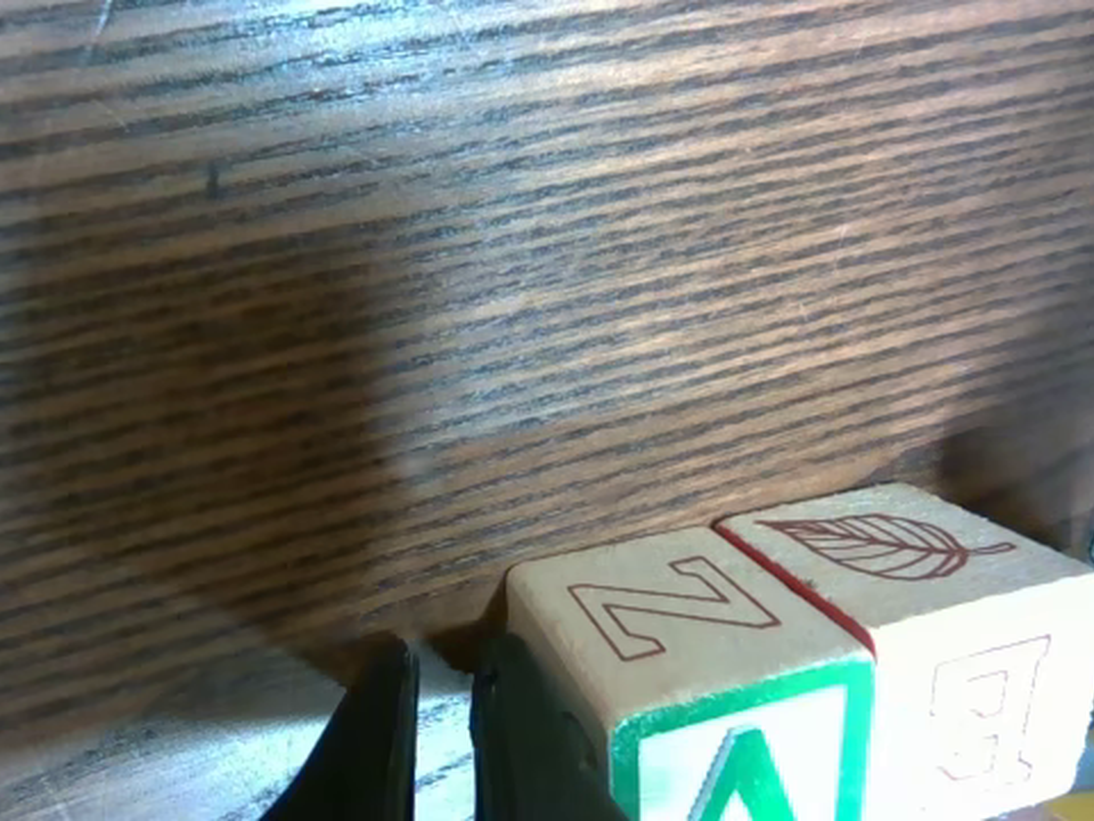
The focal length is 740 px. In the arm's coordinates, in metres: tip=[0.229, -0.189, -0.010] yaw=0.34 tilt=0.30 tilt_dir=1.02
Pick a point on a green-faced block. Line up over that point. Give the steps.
Green-faced block: pixel (696, 685)
Where the gripper would land: (426, 664)
Offset right in the image ≈ 0.022 m
Offset up in the image ≈ 0.014 m (measured parallel to the ground, though from here the point appears below the landing spot)
Image right, in the arm's axes = (cos(yaw), sin(yaw)) = (cos(0.34), sin(0.34)) = (0.943, 0.333)
Image up, in the arm's axes = (-sin(yaw), cos(yaw)) = (-0.333, 0.943)
Move = offset right × image right + offset up × image up = 0.022 × (0.943, 0.333) + 0.014 × (-0.333, 0.943) = (0.016, 0.021) m
Goal = tip + move = (0.229, -0.189) + (0.016, 0.021) = (0.245, -0.168) m
Length of the move = √(0.016² + 0.021²) = 0.026 m
Lined up to begin with (within 0.02 m)? 0.026 ≥ 0.02, so no
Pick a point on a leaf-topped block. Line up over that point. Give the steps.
Leaf-topped block: pixel (924, 628)
Where the gripper would land: (426, 664)
Offset right in the image ≈ 0.047 m
Offset up in the image ≈ 0.016 m
Image right, in the arm's axes = (cos(yaw), sin(yaw)) = (cos(0.34), sin(0.34)) = (0.943, 0.333)
Image up, in the arm's axes = (-sin(yaw), cos(yaw)) = (-0.333, 0.943)
Move = offset right × image right + offset up × image up = 0.047 × (0.943, 0.333) + 0.016 × (-0.333, 0.943) = (0.039, 0.031) m
Goal = tip + move = (0.229, -0.189) + (0.039, 0.031) = (0.268, -0.158) m
Length of the move = √(0.039² + 0.031²) = 0.050 m
Lined up to begin with (within 0.02 m)? 0.050 ≥ 0.02, so no
